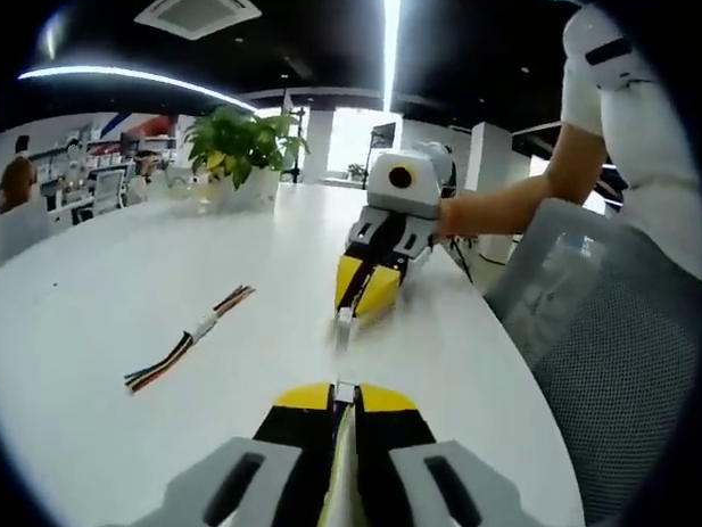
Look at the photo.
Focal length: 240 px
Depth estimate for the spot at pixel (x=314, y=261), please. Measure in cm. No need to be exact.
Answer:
It's roughly 33 centimetres from the lens.
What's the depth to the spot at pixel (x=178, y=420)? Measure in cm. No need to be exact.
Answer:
About 9 centimetres.
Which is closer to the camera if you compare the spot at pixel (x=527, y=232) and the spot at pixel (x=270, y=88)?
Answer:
That's the spot at pixel (x=527, y=232).
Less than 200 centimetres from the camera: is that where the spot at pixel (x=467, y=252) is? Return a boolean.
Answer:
false
